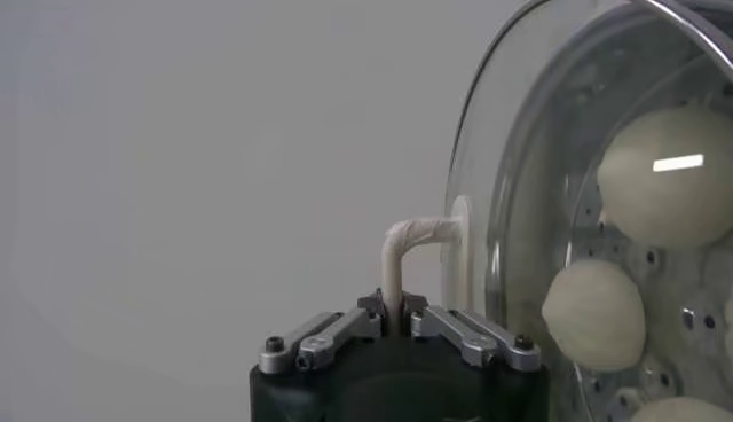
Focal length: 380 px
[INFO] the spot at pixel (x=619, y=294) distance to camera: 25.6 centimetres
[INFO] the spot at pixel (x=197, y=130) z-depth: 49.5 centimetres
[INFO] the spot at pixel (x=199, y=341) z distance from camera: 47.8 centimetres
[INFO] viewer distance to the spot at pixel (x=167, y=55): 49.9 centimetres
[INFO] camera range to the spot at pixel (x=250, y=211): 49.8 centimetres
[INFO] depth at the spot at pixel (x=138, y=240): 48.1 centimetres
